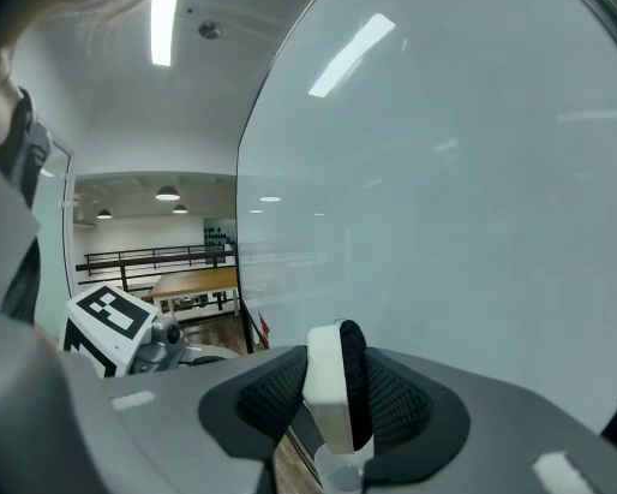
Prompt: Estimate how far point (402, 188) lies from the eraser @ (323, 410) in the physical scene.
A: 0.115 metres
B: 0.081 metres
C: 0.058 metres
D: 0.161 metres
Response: D: 0.161 metres

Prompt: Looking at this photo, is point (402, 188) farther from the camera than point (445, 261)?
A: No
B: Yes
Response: B: Yes

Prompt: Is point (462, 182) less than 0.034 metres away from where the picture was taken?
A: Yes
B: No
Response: B: No

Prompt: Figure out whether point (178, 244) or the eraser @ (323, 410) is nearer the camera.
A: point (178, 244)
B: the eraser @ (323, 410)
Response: B: the eraser @ (323, 410)

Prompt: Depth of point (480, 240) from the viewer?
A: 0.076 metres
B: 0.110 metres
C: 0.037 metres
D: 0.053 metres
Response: A: 0.076 metres

